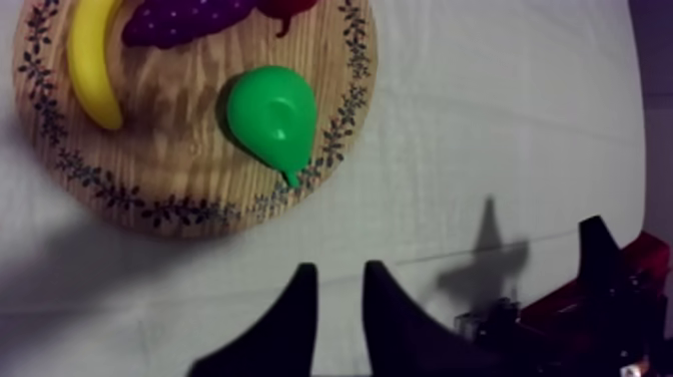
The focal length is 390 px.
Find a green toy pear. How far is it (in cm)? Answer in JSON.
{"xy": [268, 112], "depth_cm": 26.7}
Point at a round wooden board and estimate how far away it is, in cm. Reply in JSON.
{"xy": [180, 150], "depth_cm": 29.6}
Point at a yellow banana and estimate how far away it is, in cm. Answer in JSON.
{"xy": [92, 65], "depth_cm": 22.7}
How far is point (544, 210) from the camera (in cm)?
53.5
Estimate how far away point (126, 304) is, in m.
0.285
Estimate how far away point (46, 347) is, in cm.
24.8
